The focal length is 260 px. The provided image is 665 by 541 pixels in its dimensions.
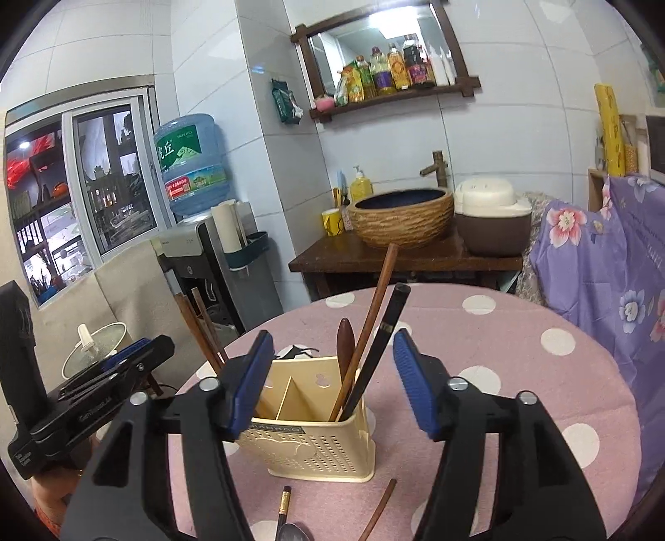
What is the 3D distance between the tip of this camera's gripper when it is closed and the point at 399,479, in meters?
0.23

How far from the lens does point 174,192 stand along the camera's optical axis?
2.565ft

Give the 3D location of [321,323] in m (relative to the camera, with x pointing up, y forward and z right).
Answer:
(-0.117, 0.536, -0.024)

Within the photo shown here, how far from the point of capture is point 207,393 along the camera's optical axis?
0.236 feet

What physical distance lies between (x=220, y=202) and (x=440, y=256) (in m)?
0.81

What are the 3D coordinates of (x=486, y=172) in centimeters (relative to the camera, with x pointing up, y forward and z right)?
(40.4, 88.3, 64.7)

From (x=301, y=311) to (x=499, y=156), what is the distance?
38.61 inches

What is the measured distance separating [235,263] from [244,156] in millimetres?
418

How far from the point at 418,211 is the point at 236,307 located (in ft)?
2.38

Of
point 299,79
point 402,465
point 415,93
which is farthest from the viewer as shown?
point 299,79

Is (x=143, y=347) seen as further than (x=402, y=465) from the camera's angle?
No

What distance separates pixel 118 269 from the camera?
2.463 feet

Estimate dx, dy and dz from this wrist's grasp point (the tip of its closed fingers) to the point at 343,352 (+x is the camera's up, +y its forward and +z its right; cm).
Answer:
(-3.1, 7.0, 0.7)

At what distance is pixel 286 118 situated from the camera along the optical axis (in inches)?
34.02

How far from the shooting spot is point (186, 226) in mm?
805

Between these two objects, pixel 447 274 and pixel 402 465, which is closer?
pixel 402 465

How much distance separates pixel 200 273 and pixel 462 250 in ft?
2.94

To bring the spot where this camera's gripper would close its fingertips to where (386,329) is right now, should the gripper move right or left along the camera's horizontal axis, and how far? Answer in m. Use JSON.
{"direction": "right", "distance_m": 0.025}

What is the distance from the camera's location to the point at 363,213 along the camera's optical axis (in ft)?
2.55

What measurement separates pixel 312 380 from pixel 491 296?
16.81 inches

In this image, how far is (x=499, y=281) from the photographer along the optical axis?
26.22 inches

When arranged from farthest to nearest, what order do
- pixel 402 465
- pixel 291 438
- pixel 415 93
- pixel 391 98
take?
pixel 391 98, pixel 415 93, pixel 402 465, pixel 291 438

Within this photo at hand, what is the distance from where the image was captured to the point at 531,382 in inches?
10.07

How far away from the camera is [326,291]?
0.95 m

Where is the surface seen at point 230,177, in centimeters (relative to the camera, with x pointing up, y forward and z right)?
(38.3, 95.8, -43.1)

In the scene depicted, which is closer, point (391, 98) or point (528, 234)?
point (528, 234)

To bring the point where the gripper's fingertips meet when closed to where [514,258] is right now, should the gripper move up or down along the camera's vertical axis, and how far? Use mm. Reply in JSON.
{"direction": "up", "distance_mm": 66}
